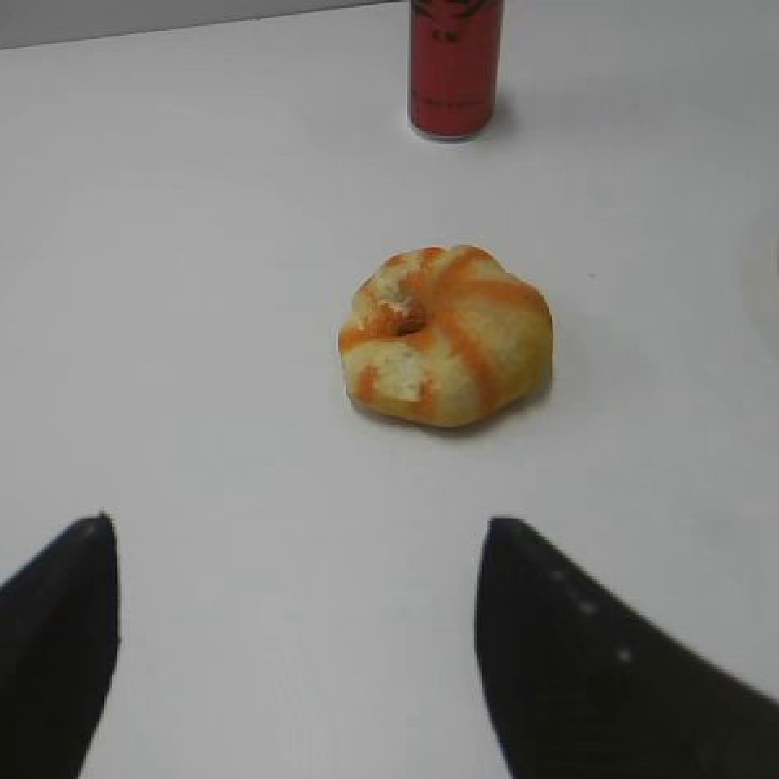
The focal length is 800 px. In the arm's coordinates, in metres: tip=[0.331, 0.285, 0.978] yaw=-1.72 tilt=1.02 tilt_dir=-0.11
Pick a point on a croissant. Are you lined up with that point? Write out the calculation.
Croissant: at (448, 336)
Spot straight below the gripper: below the picture
Error right in the picture ≈ 0.061 m
Error up in the picture ≈ 0.166 m
Picture right, in the arm's axes = (cos(yaw), sin(yaw)) = (cos(-1.72), sin(-1.72)) = (-0.149, -0.989)
Picture up, in the arm's axes = (-sin(yaw), cos(yaw)) = (0.989, -0.149)
Move = error right * picture right + error up * picture up = 0.061 * (-0.149, -0.989) + 0.166 * (0.989, -0.149) = (0.155, -0.085) m
New position = tip + move = (0.331, 0.285) + (0.155, -0.085) = (0.486, 0.200) m
Distance to move = sqrt(0.155^2 + (-0.085)^2) = 0.177 m
Lined up (within 0.02 m)? 0.177 >= 0.02, so no
